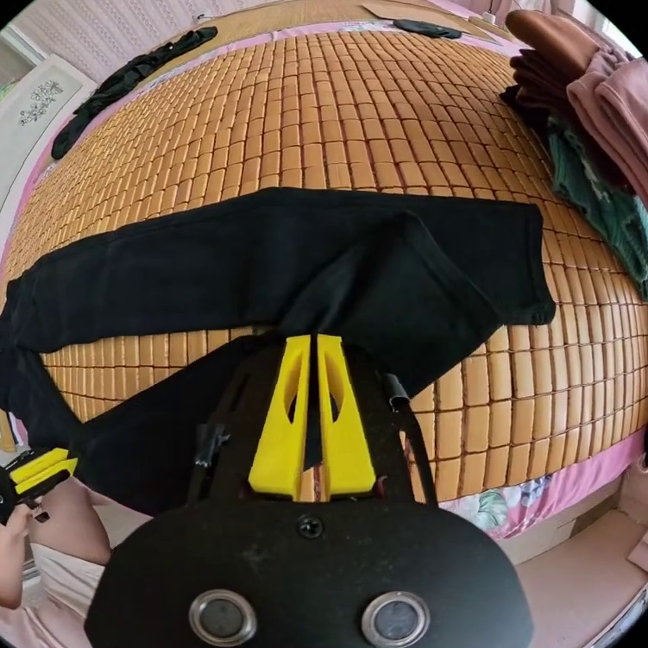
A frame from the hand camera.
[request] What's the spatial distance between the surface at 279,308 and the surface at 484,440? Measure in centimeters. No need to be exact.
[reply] About 19 centimeters
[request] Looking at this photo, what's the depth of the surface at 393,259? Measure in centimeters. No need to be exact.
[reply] About 16 centimeters
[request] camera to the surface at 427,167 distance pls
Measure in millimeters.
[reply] About 193 millimeters
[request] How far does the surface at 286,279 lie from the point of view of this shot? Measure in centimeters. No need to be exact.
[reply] About 18 centimeters
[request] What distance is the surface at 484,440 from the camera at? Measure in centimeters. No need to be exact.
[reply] About 15 centimeters
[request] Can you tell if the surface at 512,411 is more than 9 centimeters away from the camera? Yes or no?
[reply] Yes
